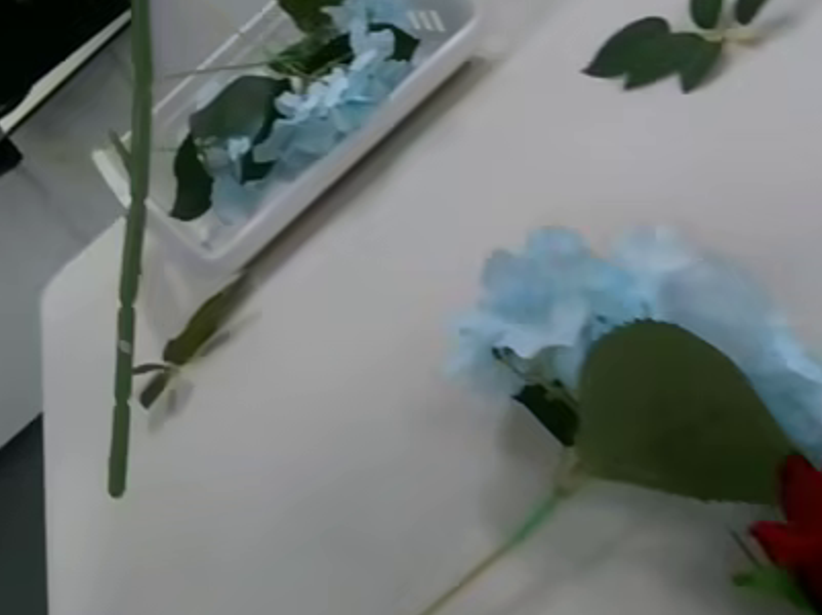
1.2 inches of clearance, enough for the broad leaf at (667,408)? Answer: nope
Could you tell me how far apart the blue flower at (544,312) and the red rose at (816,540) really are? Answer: 5.3 inches
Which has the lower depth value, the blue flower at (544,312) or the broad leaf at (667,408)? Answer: the broad leaf
